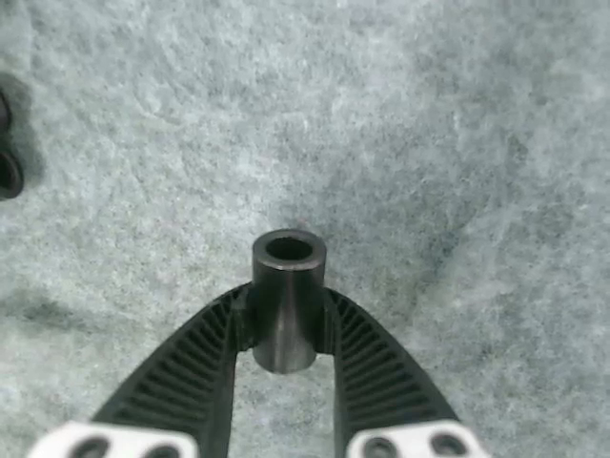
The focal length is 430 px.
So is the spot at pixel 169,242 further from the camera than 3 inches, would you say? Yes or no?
yes

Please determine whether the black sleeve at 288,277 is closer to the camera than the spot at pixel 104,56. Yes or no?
yes

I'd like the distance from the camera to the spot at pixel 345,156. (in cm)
about 14.0 centimeters

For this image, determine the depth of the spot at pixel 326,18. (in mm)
about 136 millimeters

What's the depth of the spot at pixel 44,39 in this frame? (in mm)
about 135 millimeters

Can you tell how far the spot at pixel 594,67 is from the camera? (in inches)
about 5.5 inches

